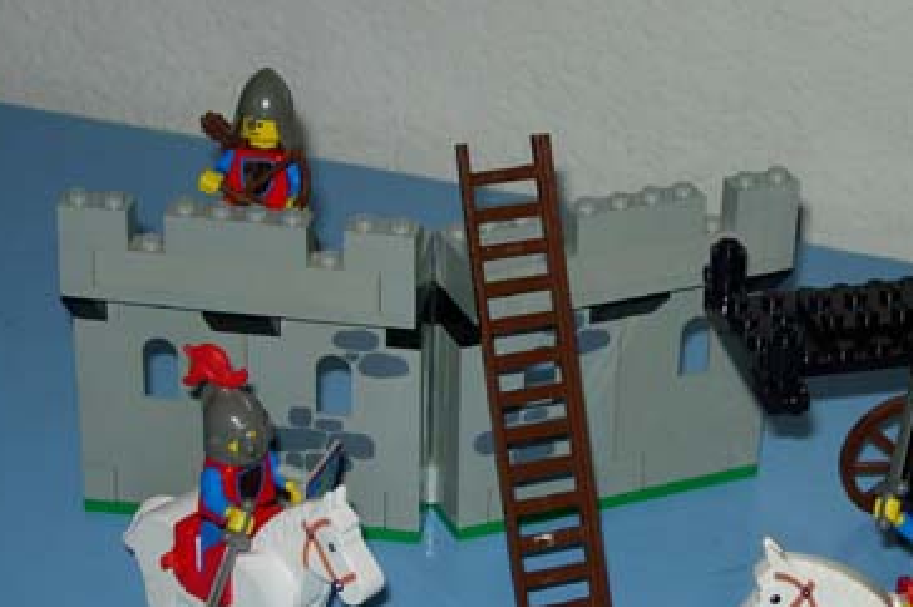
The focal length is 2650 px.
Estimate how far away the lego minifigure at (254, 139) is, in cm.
59.6
